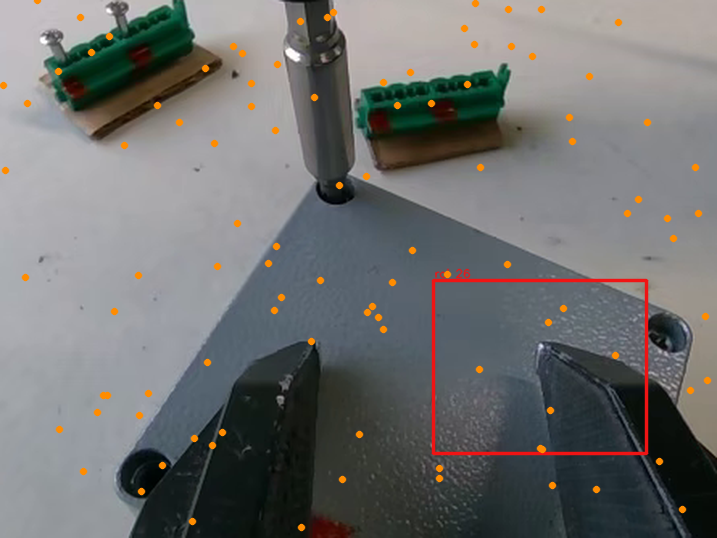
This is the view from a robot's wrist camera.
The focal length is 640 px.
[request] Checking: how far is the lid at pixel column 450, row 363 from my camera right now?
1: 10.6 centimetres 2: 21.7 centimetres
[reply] 1: 10.6 centimetres
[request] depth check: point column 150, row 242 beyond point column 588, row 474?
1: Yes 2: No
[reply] 1: Yes
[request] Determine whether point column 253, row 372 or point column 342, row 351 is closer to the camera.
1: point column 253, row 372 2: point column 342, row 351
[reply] 1: point column 253, row 372
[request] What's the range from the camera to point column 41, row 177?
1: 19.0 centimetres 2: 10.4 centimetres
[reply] 1: 19.0 centimetres
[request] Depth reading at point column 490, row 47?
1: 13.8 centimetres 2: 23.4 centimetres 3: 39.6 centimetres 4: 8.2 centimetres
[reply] 2: 23.4 centimetres
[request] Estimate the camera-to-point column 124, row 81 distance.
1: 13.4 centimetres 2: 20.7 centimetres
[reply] 2: 20.7 centimetres
